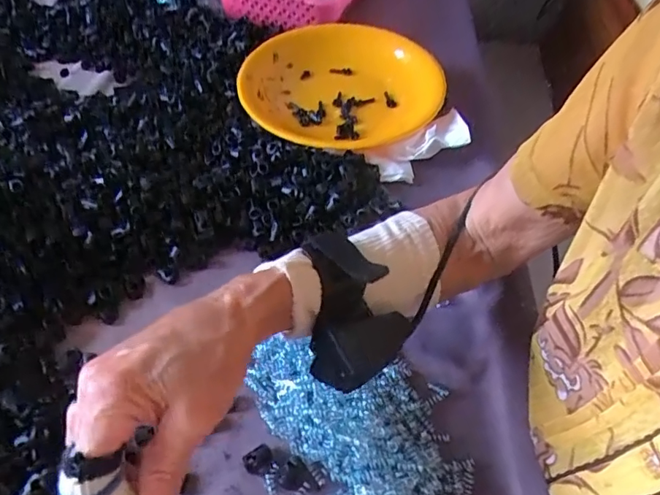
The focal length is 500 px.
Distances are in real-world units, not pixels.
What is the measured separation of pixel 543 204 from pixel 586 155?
4.4 centimetres

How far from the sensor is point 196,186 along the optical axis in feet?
1.594

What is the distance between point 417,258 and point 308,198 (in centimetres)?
17.1

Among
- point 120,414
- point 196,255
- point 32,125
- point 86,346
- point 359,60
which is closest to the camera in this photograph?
point 120,414

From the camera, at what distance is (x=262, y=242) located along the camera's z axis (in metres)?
0.478

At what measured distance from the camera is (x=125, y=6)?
70.9 centimetres

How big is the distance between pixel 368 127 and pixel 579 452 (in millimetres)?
434

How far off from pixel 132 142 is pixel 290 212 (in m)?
0.182

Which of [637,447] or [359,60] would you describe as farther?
[359,60]

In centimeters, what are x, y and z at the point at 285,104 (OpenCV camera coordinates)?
(-5.6, -17.9, 63.2)

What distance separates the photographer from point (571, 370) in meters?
0.296

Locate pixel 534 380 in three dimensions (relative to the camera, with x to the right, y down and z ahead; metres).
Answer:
(0.141, 0.091, 0.346)

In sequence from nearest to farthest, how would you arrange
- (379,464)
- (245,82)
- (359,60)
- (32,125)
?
(379,464) → (32,125) → (245,82) → (359,60)

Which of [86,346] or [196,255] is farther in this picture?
[196,255]

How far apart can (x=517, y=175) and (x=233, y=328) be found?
7.79 inches

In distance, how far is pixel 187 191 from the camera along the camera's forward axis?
478mm

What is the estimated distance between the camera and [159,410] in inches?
8.97

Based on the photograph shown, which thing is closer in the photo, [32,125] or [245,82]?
[32,125]

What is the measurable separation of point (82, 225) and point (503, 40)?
1728 millimetres

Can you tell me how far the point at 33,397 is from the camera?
362 millimetres

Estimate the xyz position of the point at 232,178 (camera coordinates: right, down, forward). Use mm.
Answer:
(-98, -69, 504)

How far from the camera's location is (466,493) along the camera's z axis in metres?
0.343

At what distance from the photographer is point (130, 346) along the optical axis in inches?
9.28
